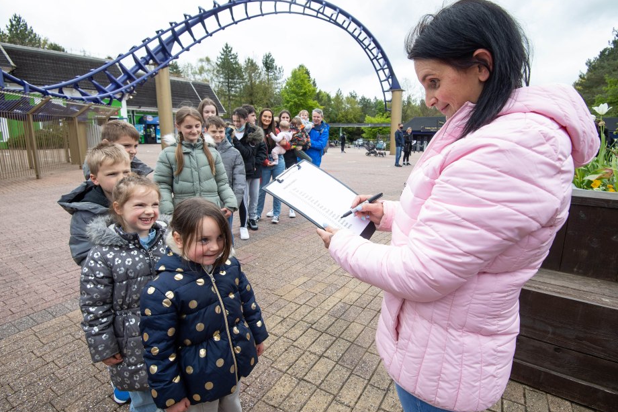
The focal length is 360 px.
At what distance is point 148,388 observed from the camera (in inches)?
81.2

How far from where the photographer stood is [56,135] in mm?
14717

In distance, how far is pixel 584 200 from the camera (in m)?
2.49

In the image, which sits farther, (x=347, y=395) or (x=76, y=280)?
(x=76, y=280)

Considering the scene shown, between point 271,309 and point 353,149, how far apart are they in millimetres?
36476

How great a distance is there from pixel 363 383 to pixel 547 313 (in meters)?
1.30

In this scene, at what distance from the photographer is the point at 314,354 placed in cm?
282

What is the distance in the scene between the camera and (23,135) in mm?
12072

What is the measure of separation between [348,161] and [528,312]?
18.4 metres

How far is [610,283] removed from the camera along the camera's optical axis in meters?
2.48

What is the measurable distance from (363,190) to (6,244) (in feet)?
25.9

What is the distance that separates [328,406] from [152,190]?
1.74 metres

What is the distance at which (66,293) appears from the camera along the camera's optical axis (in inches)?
149

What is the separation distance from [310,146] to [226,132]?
6.72 feet

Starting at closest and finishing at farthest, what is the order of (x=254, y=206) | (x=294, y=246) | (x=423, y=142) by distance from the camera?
1. (x=294, y=246)
2. (x=254, y=206)
3. (x=423, y=142)

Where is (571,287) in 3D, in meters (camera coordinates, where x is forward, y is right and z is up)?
(2.41, 1.76, -0.55)

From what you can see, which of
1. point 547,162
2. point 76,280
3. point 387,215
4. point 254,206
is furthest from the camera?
point 254,206

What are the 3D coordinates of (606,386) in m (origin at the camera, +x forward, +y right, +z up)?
(2.21, 1.82, -1.11)

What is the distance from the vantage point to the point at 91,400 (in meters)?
2.32

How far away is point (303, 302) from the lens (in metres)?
3.64

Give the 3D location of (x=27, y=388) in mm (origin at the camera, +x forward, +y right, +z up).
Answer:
(2408, -1910, -1235)

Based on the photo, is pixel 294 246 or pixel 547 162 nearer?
pixel 547 162

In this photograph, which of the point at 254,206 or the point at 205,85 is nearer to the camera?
the point at 254,206
